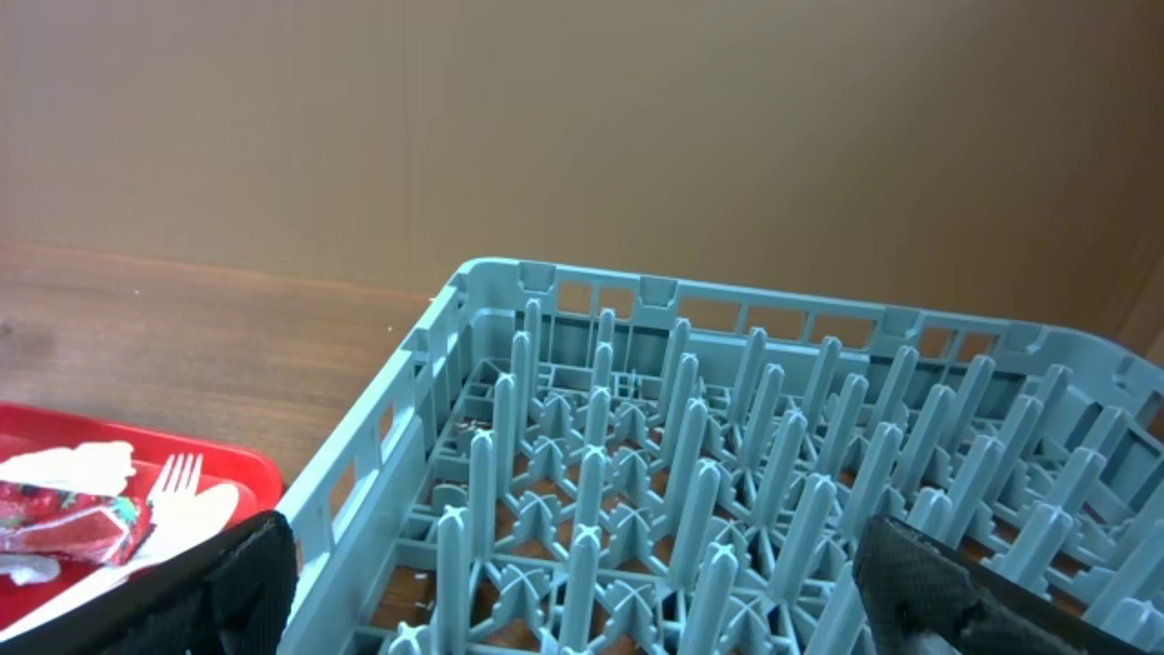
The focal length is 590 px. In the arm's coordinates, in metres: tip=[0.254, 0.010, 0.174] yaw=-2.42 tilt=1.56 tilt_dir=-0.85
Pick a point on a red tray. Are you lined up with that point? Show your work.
Red tray: pixel (33, 428)
Where the gripper would land if lowered vertically: below the image
Error right in the image ≈ -0.328 m
Error up in the image ≈ 0.231 m
Image right, in the arm's axes = (cos(yaw), sin(yaw)) = (cos(-2.42), sin(-2.42)) = (-0.751, -0.661)
Image up, in the arm's axes = (-sin(yaw), cos(yaw)) = (0.661, -0.751)
Move = error right × image right + error up × image up = -0.328 × (-0.751, -0.661) + 0.231 × (0.661, -0.751) = (0.399, 0.043) m
Target = tip + move = (0.254, 0.010) + (0.399, 0.043) = (0.653, 0.053) m
Length of the move = √(0.399² + 0.043²) = 0.401 m
Lined up (within 0.02 m)? 0.401 ≥ 0.02, so no
